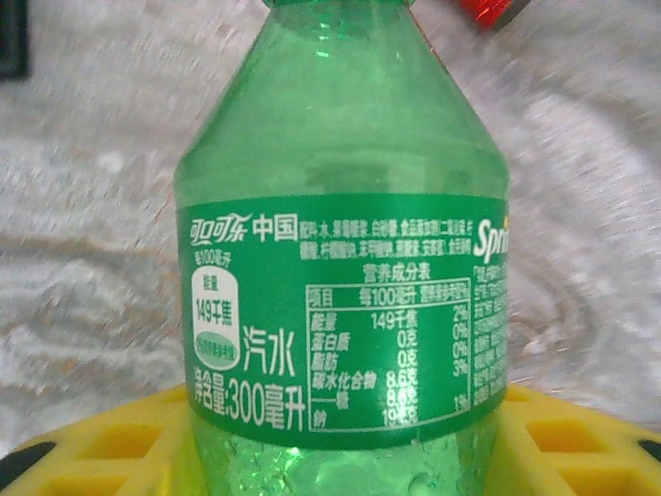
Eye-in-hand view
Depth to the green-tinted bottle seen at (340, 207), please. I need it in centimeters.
4.9 centimetres
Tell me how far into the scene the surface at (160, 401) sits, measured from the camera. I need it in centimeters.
7.7 centimetres
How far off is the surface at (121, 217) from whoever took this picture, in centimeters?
17.0 centimetres
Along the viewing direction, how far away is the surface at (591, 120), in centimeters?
22.0 centimetres
